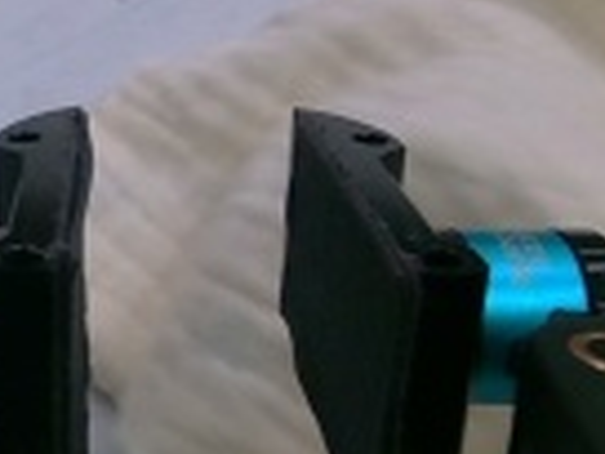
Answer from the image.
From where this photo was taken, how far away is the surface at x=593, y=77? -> 0.194 m
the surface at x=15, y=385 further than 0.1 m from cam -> no
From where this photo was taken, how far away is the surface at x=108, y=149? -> 0.175 m
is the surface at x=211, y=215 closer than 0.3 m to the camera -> yes
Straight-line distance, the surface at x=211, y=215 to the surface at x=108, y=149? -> 0.027 m
